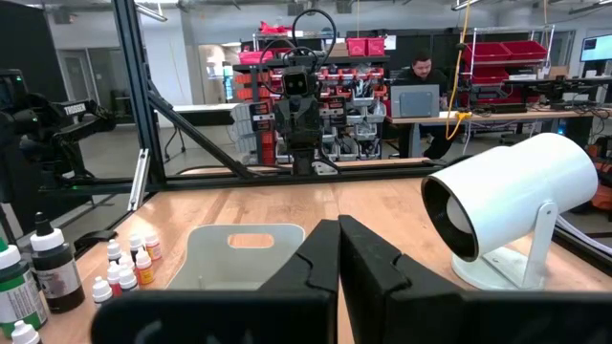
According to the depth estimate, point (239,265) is 39 cm from the camera.
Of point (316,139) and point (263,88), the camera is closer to point (316,139).
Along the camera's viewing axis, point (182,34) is 435 cm out.
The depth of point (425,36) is 353 cm.
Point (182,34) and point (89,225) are 303 cm apart.
